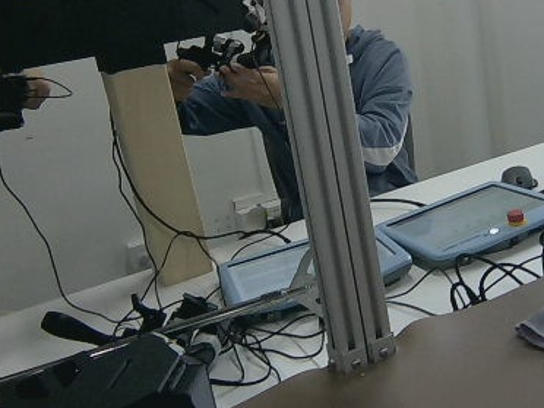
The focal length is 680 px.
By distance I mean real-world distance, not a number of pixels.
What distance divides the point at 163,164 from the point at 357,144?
618 mm

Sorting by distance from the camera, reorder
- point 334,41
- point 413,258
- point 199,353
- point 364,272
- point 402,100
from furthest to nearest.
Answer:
point 402,100
point 413,258
point 199,353
point 364,272
point 334,41

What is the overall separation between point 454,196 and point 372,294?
67.3cm

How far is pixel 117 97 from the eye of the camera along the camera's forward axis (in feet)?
3.76

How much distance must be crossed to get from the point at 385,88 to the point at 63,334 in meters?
0.97

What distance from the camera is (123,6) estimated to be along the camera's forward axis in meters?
1.11

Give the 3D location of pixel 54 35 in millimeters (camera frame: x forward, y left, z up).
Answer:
(1077, 334, 261)

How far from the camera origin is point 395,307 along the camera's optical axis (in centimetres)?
101.3

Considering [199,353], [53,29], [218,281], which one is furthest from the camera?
[218,281]

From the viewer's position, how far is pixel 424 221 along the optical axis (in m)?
1.23

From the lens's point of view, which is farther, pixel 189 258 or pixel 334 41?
pixel 189 258

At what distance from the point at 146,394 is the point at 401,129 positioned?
106.1 cm

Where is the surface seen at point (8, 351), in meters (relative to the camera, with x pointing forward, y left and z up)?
(1.138, 0.413, -0.231)

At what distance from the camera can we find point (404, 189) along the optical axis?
4.888 ft

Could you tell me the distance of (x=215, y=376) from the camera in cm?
94.4

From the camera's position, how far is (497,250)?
111.1 centimetres

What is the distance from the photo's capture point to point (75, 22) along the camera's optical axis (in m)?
1.08

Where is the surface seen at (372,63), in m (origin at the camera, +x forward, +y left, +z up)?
(1.656, -0.248, 0.348)

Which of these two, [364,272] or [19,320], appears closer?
[364,272]

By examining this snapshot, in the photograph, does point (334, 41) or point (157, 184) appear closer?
point (334, 41)

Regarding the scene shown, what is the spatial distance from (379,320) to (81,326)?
47.7 centimetres

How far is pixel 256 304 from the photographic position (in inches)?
38.96

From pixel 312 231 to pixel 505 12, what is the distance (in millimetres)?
2014
